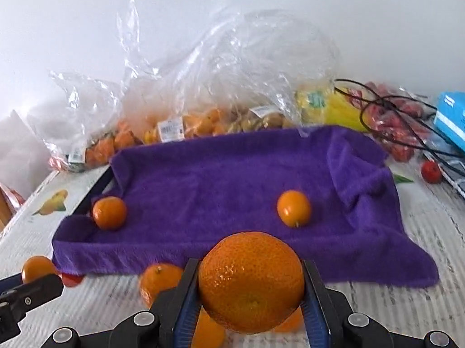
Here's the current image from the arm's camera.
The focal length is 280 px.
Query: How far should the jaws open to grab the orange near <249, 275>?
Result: 3.9 cm
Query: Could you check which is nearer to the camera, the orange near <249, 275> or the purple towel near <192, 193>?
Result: The orange
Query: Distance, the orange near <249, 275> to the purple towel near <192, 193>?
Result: 25.2 cm
